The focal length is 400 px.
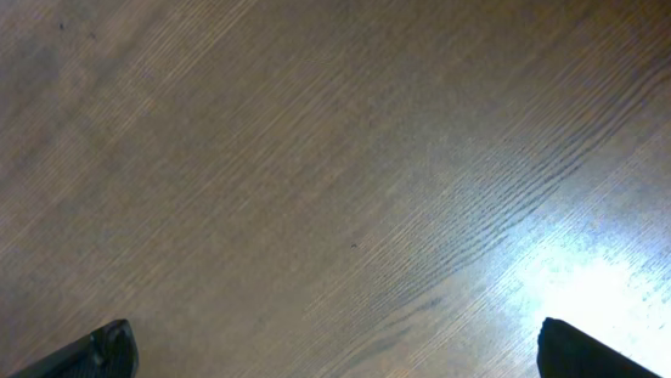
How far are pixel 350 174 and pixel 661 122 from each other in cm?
26.1

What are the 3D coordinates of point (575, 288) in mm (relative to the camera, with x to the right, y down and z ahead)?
(202, 84, 332)

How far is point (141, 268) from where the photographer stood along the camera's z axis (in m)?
0.313

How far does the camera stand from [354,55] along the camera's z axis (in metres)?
0.314

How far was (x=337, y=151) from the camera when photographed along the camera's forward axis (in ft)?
1.039

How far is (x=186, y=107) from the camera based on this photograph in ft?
1.015

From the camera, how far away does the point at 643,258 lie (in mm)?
335

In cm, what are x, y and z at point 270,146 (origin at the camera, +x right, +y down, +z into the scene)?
(-5.2, -3.4, 31.4)

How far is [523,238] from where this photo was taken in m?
0.328

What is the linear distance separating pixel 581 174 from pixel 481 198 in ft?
0.282

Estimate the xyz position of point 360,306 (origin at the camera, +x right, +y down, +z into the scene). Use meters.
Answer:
(0.020, 0.097, 0.323)

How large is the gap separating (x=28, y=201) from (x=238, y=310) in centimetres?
18.9

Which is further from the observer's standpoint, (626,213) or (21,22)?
(626,213)

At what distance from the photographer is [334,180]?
12.50 inches

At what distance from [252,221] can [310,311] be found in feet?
0.288

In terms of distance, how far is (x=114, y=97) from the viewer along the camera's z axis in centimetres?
30.6

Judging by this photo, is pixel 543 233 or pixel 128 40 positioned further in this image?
pixel 543 233

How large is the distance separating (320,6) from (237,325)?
264mm

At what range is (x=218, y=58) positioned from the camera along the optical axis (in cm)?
30.9
